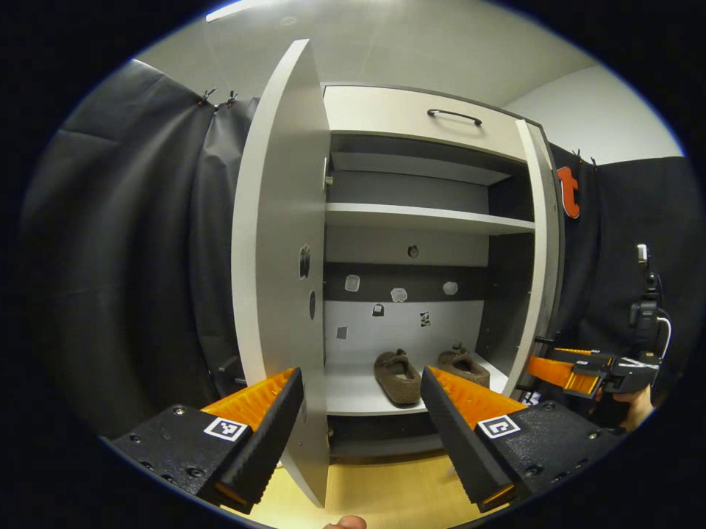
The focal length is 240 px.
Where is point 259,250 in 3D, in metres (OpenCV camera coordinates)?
(-0.049, -0.009, 0.116)

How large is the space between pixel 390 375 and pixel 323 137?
51.1cm

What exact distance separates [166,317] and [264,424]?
2.009ft

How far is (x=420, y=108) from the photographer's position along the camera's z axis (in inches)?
13.24

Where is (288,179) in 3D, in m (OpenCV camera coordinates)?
(-0.047, -0.070, 0.155)

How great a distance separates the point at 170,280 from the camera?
500 millimetres

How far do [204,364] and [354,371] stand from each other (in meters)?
0.493

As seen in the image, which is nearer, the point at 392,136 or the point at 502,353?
the point at 392,136

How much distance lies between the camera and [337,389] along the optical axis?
0.480 meters

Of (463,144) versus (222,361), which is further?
(222,361)

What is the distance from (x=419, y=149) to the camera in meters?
0.388

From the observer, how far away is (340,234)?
586mm

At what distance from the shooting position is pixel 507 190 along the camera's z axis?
1.639 ft

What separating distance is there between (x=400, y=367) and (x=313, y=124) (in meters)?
0.560

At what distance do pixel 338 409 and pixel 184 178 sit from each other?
2.625 feet

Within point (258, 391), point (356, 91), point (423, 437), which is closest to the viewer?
point (258, 391)

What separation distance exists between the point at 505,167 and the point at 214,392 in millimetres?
1117

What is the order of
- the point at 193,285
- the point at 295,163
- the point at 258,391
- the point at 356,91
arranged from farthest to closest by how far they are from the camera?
the point at 193,285, the point at 356,91, the point at 295,163, the point at 258,391

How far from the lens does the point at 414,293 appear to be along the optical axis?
0.601m

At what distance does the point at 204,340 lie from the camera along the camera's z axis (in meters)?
0.594

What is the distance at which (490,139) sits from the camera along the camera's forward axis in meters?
0.338

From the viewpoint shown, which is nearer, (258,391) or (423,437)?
(258,391)

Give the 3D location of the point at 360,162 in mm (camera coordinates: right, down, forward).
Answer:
(16, -273, 507)
